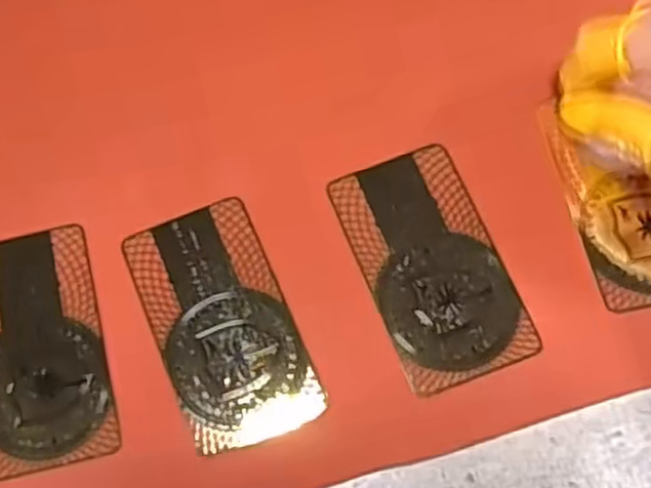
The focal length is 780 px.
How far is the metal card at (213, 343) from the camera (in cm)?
27.9
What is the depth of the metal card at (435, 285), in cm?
28.3
